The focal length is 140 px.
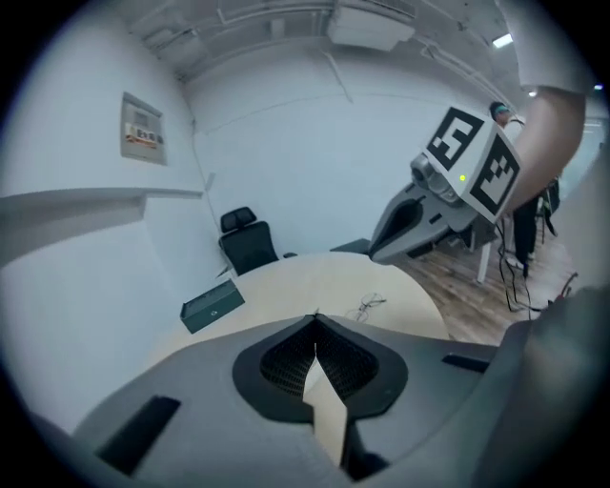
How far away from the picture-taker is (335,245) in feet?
4.960

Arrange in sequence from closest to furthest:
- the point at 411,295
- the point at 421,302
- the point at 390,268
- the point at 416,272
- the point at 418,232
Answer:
the point at 418,232
the point at 421,302
the point at 411,295
the point at 390,268
the point at 416,272

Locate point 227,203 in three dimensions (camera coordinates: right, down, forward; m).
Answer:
(-0.811, -0.405, 1.302)

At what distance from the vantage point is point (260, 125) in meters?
1.153

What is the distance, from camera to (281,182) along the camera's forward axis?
51.85 inches

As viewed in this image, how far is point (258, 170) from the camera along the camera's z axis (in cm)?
126.8

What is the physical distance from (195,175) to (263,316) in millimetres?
1478

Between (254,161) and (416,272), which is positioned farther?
(416,272)

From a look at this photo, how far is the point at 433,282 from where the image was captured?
3.840 ft

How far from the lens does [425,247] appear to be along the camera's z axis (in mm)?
131

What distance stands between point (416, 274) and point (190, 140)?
9.340 feet

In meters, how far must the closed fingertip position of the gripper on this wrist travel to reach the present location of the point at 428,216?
0.144

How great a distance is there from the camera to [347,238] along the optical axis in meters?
1.508

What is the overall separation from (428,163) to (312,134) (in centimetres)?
149.2

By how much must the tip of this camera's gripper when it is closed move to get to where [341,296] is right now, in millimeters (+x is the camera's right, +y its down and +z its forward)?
(92, 107, 304)

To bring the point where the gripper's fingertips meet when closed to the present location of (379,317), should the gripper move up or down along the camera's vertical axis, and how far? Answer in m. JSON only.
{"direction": "down", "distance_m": 0.121}

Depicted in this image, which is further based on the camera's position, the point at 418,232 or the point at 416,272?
the point at 416,272

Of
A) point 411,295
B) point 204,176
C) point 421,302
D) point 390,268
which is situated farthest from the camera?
point 204,176

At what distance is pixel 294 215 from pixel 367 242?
776mm

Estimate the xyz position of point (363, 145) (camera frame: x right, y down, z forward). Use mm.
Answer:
(571, -1026, 1274)

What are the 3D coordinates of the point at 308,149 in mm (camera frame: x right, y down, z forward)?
(-2, -923, 1254)

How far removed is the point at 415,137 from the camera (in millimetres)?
1296

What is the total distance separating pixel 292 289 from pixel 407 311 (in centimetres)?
38.8

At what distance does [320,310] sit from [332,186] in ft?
4.116

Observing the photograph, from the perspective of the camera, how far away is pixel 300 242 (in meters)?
1.473

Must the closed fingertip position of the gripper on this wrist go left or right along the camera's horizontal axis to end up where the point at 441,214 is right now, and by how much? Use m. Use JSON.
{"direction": "right", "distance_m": 0.122}

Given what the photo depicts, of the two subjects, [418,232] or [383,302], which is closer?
[418,232]
